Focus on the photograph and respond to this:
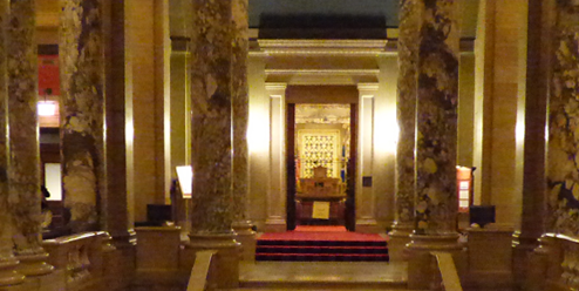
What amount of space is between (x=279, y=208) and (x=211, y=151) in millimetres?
8238

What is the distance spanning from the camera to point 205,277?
7.71 metres

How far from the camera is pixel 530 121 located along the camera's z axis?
835cm

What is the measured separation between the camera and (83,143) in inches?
328

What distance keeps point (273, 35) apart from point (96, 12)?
29.5 ft

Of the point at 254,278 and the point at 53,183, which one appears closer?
the point at 254,278

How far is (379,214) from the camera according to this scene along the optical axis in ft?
55.0

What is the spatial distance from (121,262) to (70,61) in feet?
8.98

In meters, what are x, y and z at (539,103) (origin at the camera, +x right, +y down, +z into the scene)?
(3.39, -0.56, 8.33)

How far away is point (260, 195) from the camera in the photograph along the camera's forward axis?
16.9 meters

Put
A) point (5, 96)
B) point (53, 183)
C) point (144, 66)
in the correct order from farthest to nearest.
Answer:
1. point (53, 183)
2. point (144, 66)
3. point (5, 96)

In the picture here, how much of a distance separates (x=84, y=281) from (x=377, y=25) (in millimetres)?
12190

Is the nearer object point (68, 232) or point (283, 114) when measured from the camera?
point (68, 232)

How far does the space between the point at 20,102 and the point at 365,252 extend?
26.0ft

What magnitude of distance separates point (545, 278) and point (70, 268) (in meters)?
5.57

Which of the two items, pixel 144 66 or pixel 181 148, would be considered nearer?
pixel 144 66

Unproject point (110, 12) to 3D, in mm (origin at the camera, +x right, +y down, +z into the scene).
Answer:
(-2544, -1887, 9142)

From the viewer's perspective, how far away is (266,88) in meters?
17.0

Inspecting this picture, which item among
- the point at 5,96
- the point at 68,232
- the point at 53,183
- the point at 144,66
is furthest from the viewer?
the point at 53,183

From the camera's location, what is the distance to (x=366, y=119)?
55.6ft

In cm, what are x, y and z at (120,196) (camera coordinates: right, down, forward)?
(-242, 74, 899)

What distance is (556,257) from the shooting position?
7.09 meters

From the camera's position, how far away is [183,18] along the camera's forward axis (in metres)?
17.7
